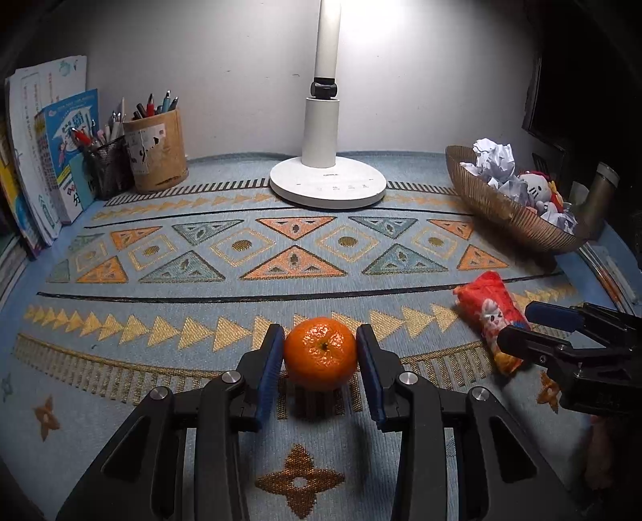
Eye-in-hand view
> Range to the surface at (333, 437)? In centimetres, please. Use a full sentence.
Looking through the camera, the surface at (333, 437) is about 11.1 centimetres away.
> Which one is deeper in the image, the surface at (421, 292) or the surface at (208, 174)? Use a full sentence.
In this photo, of the surface at (208, 174) and the surface at (421, 292), the more distant one is the surface at (208, 174).
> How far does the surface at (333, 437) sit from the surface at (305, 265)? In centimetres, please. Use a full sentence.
The segment joining the surface at (305, 265) and the surface at (333, 437) has a length of 13.7 centimetres.
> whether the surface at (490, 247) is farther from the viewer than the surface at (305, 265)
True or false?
true
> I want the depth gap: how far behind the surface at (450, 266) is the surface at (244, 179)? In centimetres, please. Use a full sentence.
Taking the surface at (450, 266) as the reference, the surface at (244, 179) is farther away by 11.4 centimetres.
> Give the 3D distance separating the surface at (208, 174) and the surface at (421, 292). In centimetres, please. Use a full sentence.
The Euclidean distance from the surface at (208, 174) to the surface at (421, 292) measures 35.0 centimetres.
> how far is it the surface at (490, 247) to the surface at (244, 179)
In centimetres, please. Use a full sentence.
The 3D distance between the surface at (490, 247) and the surface at (244, 179) comes to 34.6 centimetres.
